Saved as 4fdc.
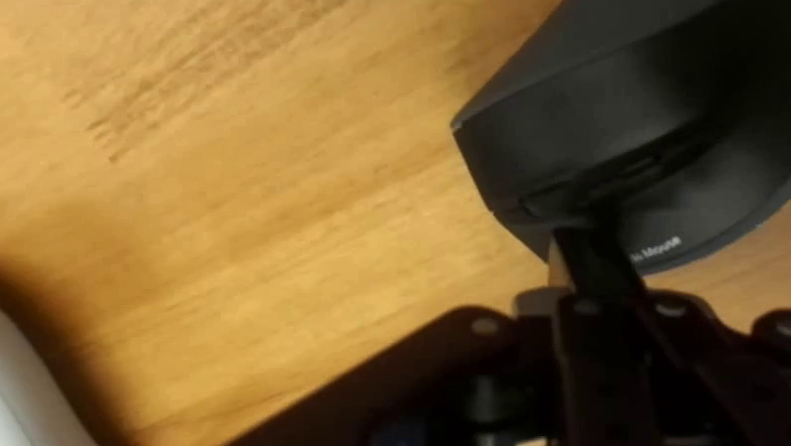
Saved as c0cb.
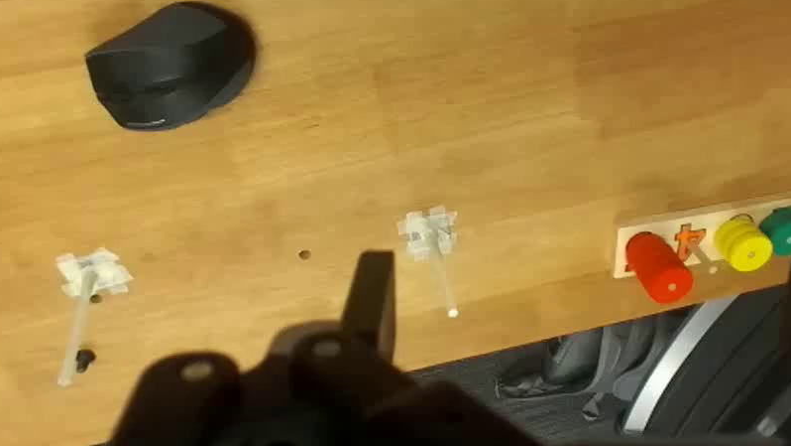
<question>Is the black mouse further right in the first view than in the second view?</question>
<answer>yes</answer>
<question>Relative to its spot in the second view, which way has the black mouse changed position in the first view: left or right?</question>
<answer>right</answer>
